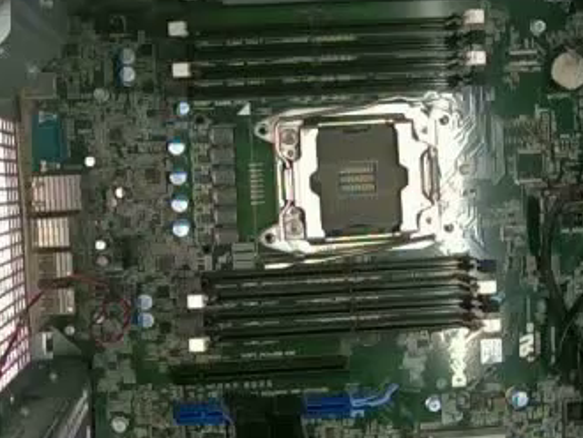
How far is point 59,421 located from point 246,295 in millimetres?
117

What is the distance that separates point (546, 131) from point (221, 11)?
0.597 feet

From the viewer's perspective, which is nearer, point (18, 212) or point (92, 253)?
point (18, 212)

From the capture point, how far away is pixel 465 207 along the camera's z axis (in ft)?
1.227

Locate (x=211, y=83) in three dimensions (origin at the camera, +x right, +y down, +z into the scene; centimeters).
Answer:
(-4.1, -6.9, 35.4)

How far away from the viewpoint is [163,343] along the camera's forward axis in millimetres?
361

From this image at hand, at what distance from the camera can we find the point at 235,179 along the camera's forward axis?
36.0 cm

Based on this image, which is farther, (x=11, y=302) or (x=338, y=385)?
(x=338, y=385)

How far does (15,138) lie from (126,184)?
6.4 centimetres

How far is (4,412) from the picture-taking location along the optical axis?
0.885ft

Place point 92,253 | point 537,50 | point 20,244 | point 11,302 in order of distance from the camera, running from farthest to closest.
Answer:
point 537,50 → point 92,253 → point 20,244 → point 11,302

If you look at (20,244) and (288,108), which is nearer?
(20,244)

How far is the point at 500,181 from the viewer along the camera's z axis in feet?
1.233

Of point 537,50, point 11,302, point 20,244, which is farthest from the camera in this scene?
point 537,50

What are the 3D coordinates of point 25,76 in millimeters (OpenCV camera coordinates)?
(-109, -59, 277)

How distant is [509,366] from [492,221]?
0.257 feet

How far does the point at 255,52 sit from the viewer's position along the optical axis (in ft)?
1.167

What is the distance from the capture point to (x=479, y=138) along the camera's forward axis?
37.3cm

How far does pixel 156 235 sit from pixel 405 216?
129mm

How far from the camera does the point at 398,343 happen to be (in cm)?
37.5

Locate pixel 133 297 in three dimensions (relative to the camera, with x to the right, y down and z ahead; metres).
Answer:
(-0.082, 0.041, 0.357)

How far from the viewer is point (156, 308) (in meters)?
0.358

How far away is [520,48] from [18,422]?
0.304 metres
